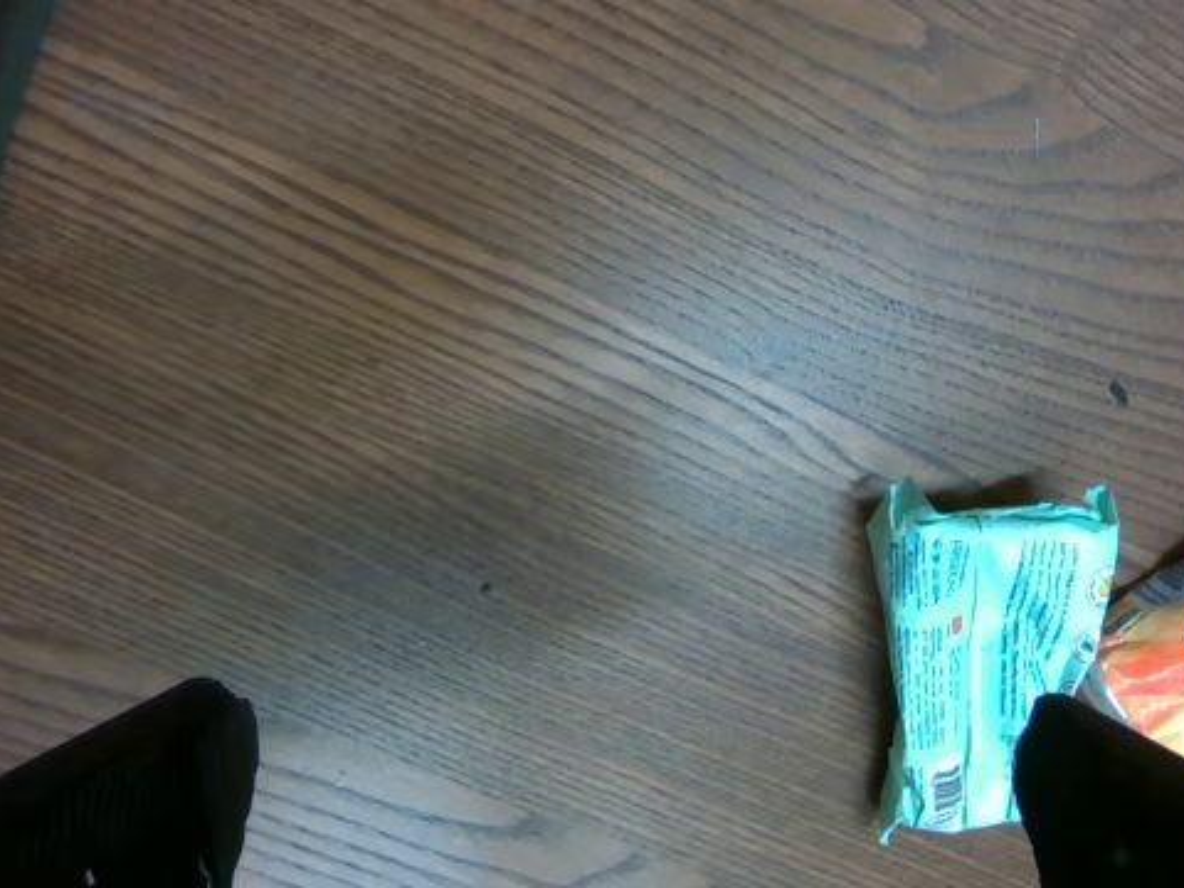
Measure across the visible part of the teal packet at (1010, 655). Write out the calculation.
True size ~ 6.1 cm
Edge pixels: (891, 661), (1096, 652)
Size in the image = sqrt((1096 - 891)**2 + (661 - 652)**2) = 205 px
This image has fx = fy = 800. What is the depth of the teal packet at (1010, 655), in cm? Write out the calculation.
Distance = focal length * true size / size in the image = 800 * 6.1 / 205 = 23.8 cm
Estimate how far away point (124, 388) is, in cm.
24.0
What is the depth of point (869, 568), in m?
0.267
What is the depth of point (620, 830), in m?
0.270
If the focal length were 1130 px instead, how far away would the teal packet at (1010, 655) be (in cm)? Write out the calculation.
Distance = focal length * true size / size in the image = 1130 * 6.1 / 205 = 33.6 cm
